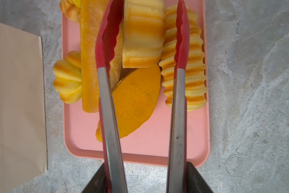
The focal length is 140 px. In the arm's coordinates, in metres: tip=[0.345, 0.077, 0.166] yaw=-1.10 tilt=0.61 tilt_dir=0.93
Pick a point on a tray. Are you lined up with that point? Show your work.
Tray: pixel (148, 145)
Where the gripper would land if lowered vertically: (171, 128)
Gap right in the picture: about -0.039 m
Gap up in the picture: about -0.028 m
Picture right, in the arm's axes = (cos(yaw), sin(yaw)) = (cos(-1.10), sin(-1.10)) = (0.454, -0.891)
Picture up, in the arm's axes = (-sin(yaw), cos(yaw)) = (0.891, 0.454)
Move = gap right * picture right + gap up * picture up = -0.039 * (0.454, -0.891) + (-0.028) * (0.891, 0.454) = (-0.043, 0.022) m
New position = tip + move = (0.345, 0.077) + (-0.043, 0.022) = (0.302, 0.099) m
Length of the move = sqrt((-0.043)^2 + 0.022^2) = 0.048 m
Lined up (within 0.02 m)? 0.048 >= 0.02, so no
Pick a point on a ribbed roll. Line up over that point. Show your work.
Ribbed roll: pixel (143, 30)
Where the gripper would land if lowered vertically: (171, 128)
Gap right in the picture: about -0.015 m
Gap up in the picture: about 0.111 m
Picture right, in the arm's axes = (cos(yaw), sin(yaw)) = (cos(-1.10), sin(-1.10)) = (0.454, -0.891)
Picture up, in the arm's axes = (-sin(yaw), cos(yaw)) = (0.891, 0.454)
Move = gap right * picture right + gap up * picture up = -0.015 * (0.454, -0.891) + 0.111 * (0.891, 0.454) = (0.092, 0.064) m
New position = tip + move = (0.345, 0.077) + (0.092, 0.064) = (0.437, 0.141) m
Length of the move = sqrt(0.092^2 + 0.064^2) = 0.112 m
Lined up to begin with (within 0.02 m)? 0.112 >= 0.02, so no
